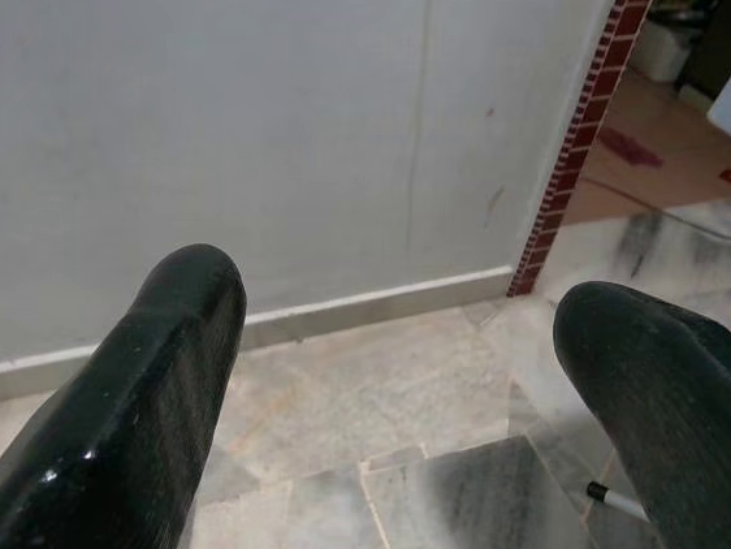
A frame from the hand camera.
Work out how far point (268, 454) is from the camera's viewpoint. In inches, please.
36.6 inches
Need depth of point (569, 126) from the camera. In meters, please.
0.912 meters
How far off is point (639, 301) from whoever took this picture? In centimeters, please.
8.7 centimeters
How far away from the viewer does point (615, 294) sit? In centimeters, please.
9.3 centimeters
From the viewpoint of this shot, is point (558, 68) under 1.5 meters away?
yes
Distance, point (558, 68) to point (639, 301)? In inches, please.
34.4 inches
